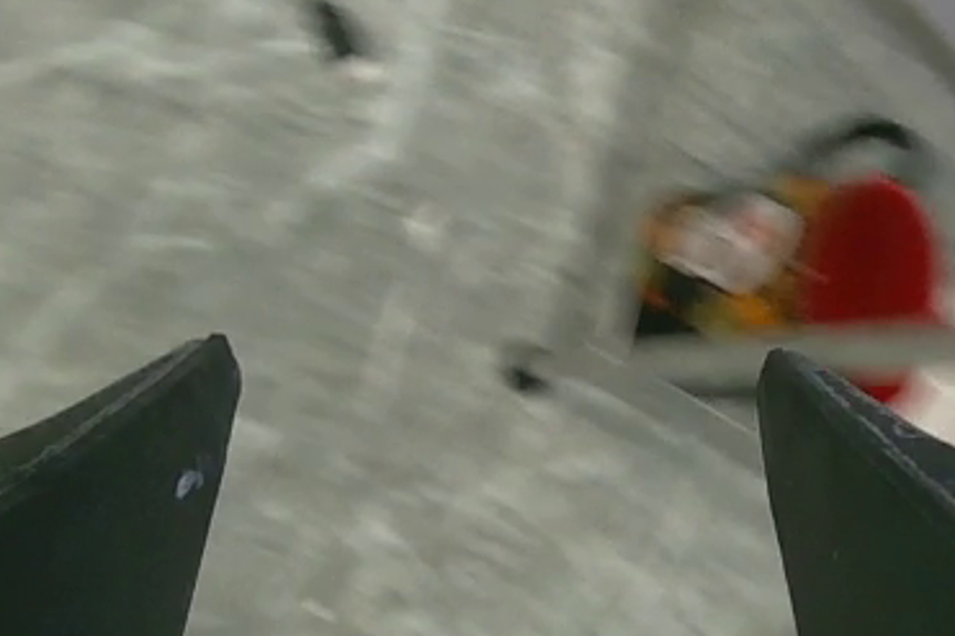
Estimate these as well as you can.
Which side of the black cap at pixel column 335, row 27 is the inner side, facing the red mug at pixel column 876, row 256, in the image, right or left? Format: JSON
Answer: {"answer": "right"}
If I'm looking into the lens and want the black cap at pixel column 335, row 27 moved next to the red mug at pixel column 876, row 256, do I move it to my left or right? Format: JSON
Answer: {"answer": "left"}
